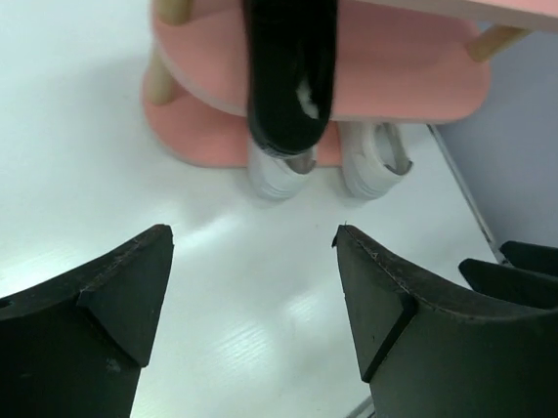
With a horizontal ruler's zero at the left edge of the photo, which has the smaller reading, the black shoe or the white sneaker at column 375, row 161?
Answer: the black shoe
If this were one lens of a stereo pair, which would show the larger disparity between left and right images: the black shoe or the white sneaker?
Answer: the black shoe
Camera's view: is leftward or rightward the way to push the black shoe so it ends up touching the white sneaker?
Answer: rightward
Which of the white sneaker or the black shoe has the larger y coordinate if y increases upward in the image?
Answer: the black shoe
